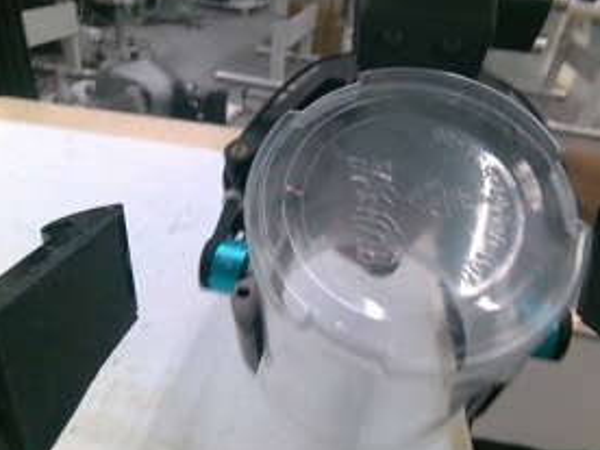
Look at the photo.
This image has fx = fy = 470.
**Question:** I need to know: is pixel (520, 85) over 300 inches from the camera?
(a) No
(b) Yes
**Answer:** a

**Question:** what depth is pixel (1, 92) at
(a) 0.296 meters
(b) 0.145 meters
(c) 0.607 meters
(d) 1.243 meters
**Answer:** d

